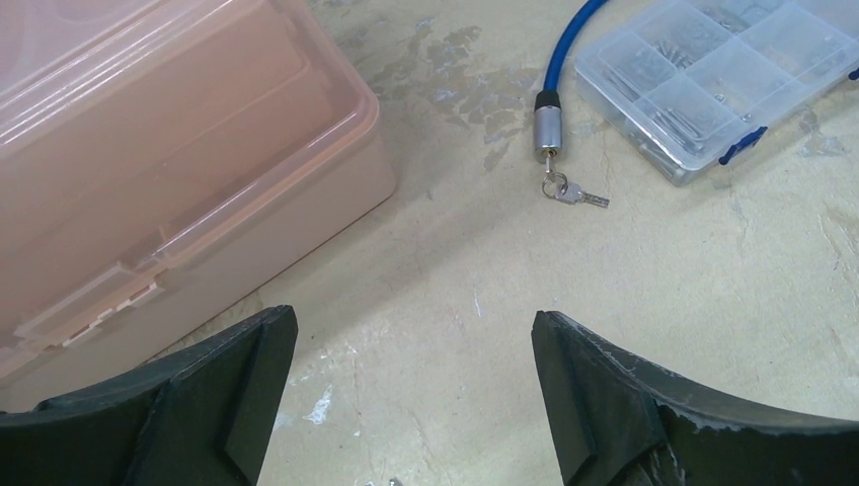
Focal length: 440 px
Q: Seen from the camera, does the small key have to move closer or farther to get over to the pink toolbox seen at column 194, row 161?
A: closer
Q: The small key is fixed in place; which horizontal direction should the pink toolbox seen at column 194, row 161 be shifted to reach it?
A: right
